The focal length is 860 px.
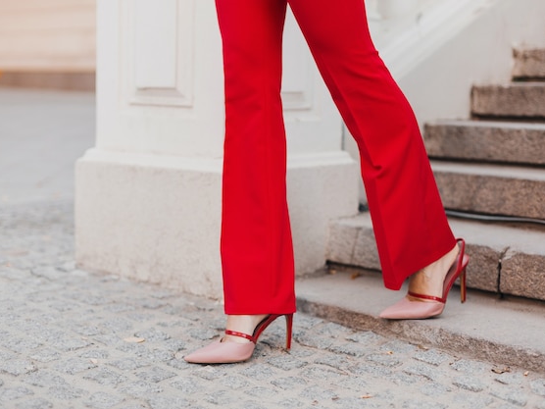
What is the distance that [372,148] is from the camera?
2519 millimetres

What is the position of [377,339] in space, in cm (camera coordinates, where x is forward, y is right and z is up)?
(275, 34, -43)

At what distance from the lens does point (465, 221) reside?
341cm

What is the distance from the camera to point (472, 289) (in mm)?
3013

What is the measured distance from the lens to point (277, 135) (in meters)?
2.55

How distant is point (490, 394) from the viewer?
90.0 inches

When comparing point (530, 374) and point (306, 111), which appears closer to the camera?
point (530, 374)

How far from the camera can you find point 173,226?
3.36m

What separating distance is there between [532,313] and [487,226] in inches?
23.2

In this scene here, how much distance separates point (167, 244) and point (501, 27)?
2.11 m

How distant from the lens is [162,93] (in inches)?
133

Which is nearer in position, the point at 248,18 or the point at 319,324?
the point at 248,18

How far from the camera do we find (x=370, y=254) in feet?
10.8

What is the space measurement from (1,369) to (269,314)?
30.7 inches

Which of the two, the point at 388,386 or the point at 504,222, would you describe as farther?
the point at 504,222

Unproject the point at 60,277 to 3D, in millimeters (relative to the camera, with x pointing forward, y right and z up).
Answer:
(3543, -872, -298)

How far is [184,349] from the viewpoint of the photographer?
2661 mm

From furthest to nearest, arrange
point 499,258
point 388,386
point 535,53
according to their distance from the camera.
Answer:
point 535,53 → point 499,258 → point 388,386

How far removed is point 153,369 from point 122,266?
1.16 metres

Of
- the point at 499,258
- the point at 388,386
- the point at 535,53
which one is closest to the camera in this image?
the point at 388,386

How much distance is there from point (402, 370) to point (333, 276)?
0.93m

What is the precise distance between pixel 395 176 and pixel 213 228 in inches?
36.7

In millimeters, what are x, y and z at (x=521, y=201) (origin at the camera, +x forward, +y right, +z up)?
(3297, 962, 11)
